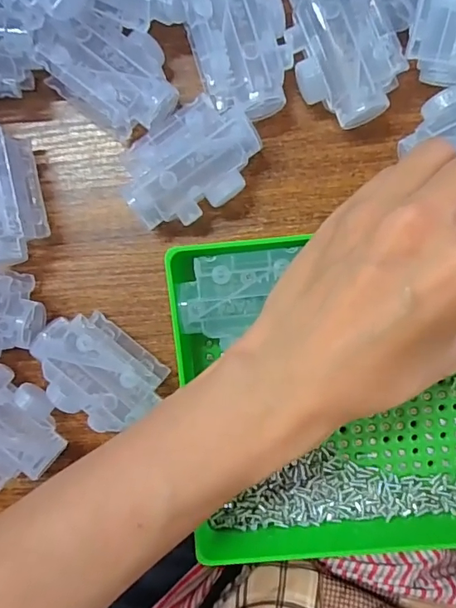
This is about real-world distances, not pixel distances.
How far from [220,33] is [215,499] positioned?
0.20m

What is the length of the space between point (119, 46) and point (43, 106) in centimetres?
6.2

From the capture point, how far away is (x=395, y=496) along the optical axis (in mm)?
242

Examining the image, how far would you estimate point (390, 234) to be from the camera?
165 millimetres

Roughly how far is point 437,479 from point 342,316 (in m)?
0.13

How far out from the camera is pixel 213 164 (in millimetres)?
227

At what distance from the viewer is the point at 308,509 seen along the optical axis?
0.24 m

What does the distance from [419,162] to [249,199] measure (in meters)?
0.09

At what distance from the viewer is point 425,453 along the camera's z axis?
24.3 centimetres

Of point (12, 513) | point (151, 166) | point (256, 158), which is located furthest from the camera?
point (256, 158)

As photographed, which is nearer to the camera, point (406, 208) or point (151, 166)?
point (406, 208)

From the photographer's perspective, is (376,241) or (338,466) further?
(338,466)

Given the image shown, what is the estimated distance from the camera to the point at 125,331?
0.834 feet

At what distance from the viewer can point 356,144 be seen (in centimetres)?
24.9

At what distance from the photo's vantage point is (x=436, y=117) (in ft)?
0.76

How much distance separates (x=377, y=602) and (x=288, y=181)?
27.8 centimetres

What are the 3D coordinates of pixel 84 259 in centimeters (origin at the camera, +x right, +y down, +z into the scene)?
(-7.7, -2.4, 25.8)

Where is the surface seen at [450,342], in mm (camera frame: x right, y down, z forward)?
(81, 14, 176)

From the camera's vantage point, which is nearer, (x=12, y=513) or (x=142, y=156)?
(x=12, y=513)

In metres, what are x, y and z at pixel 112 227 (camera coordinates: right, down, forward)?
(-0.061, -0.041, 0.255)

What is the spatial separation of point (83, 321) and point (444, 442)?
18.9 centimetres

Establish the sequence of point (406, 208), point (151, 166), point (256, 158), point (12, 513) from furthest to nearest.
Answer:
point (256, 158), point (151, 166), point (12, 513), point (406, 208)

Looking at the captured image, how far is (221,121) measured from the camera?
0.23 metres
